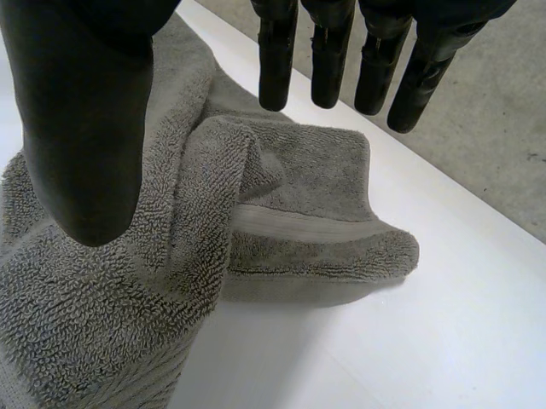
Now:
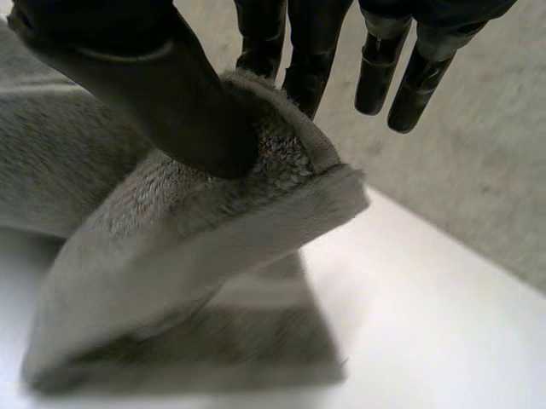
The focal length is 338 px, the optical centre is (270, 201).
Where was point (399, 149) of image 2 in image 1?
[444, 109]
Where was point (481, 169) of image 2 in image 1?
[531, 133]
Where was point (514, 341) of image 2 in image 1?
out of view
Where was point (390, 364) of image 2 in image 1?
[435, 301]
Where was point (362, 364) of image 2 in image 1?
[410, 297]
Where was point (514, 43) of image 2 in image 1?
out of view
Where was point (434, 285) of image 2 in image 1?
[473, 242]
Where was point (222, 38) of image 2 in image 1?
out of view
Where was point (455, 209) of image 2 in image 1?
[495, 174]
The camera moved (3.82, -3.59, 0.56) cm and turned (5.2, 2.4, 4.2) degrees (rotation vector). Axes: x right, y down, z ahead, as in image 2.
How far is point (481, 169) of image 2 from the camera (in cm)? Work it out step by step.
In image 1: (531, 133)
Lens distortion: small
Corrected for the turn = (531, 133) rotated by (-5.2, -2.4, -4.2) degrees = (501, 148)
Shift in y = 148 − 169 = -21 px
Pixels from centre = 148 − 201 = -53 px
Depth = (focal length × move down − pixels from centre × move ahead) / shift = (338 × (-3.59) − (-53) × 0.56) / (-21) = (-1213.42 − (-29.68)) / (-21) = -1183.74 / (-21) = 56.4 cm
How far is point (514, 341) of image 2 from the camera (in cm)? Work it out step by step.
In image 1: out of view, so can't triangulate
Depth ≈ 40.5 cm
